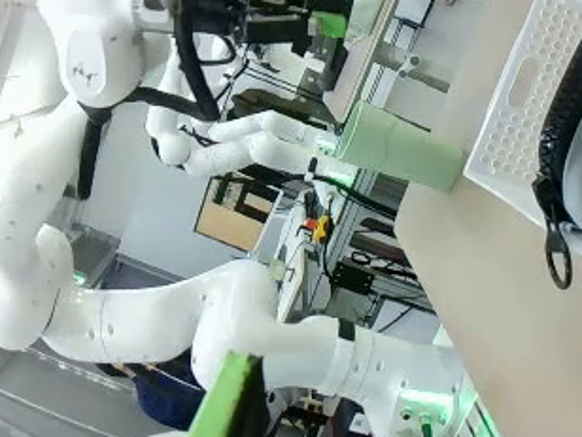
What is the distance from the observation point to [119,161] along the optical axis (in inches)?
196.94

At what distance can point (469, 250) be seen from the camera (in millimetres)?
759

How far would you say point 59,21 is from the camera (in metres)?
0.720

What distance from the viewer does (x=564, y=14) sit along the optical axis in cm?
61.5

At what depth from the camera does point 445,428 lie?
93.7 cm

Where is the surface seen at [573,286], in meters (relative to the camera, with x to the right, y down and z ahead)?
(0.222, 0.057, 0.508)

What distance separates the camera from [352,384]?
985mm

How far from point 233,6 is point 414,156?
35.1cm

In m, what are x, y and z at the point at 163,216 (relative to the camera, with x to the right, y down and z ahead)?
(-0.945, -0.005, 5.002)

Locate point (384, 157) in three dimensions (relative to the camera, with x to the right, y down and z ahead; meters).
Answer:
(0.126, -0.082, 0.917)

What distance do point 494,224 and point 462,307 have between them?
0.099 m

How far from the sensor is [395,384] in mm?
964

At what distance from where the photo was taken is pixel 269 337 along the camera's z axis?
0.951 meters

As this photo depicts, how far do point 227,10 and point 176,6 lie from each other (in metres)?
0.054

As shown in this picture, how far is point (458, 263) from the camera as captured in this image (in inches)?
30.85
